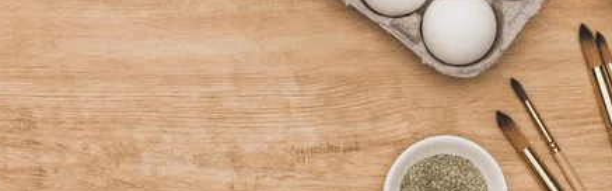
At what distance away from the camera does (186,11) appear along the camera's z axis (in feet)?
2.93

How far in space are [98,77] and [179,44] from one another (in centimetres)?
9

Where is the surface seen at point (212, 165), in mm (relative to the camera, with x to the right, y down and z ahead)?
(-91, 67, 882)

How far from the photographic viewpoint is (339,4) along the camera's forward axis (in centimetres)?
89

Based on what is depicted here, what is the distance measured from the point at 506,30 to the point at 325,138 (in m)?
0.20

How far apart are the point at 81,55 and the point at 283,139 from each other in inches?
8.6

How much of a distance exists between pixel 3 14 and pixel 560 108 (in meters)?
0.56

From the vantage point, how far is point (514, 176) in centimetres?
86

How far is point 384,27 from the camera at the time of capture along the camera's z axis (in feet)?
2.77

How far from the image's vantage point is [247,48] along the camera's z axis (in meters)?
0.89

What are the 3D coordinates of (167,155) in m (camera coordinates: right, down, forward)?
(-0.14, 0.06, 0.89)

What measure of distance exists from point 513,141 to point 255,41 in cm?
26

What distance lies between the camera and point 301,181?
876mm

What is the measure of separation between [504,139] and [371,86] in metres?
0.14

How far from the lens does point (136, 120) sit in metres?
0.89

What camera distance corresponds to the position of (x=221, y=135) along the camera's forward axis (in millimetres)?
884

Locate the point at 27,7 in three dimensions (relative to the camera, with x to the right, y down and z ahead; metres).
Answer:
(-0.28, -0.09, 0.91)

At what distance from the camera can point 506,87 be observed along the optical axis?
34.2 inches
